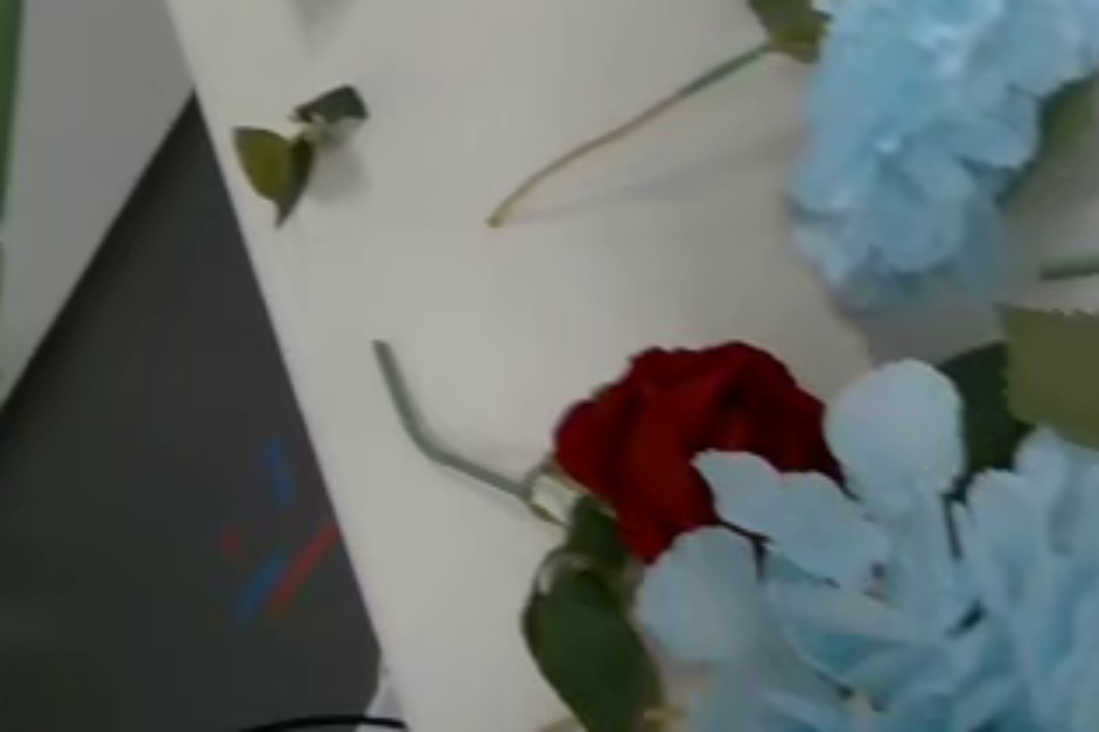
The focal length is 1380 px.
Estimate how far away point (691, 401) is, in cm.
40.4
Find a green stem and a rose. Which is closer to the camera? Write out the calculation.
Green stem: at (414, 432), depth ~ 62.2 cm
Rose: at (638, 446), depth ~ 41.4 cm
Depths: 41.4 < 62.2
Closer to the camera: rose
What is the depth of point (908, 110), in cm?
37.7
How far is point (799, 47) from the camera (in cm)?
51.1
